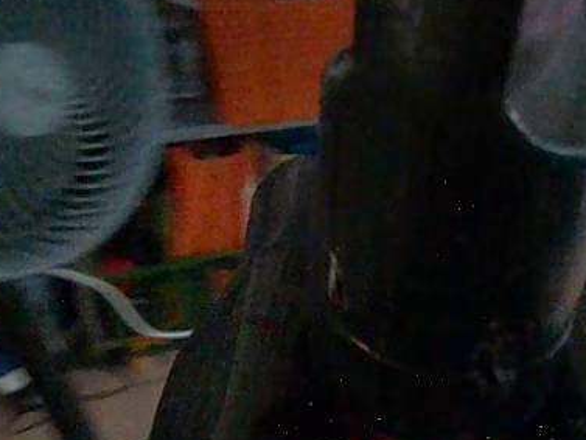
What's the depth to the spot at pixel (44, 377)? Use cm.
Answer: 67.6 cm
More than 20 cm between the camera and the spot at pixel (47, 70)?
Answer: Yep
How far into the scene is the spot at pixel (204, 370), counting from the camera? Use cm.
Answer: 6.2 cm
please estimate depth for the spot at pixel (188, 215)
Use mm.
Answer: 920 mm
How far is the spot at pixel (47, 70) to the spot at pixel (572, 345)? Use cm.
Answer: 45.6 cm
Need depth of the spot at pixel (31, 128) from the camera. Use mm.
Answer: 453 mm
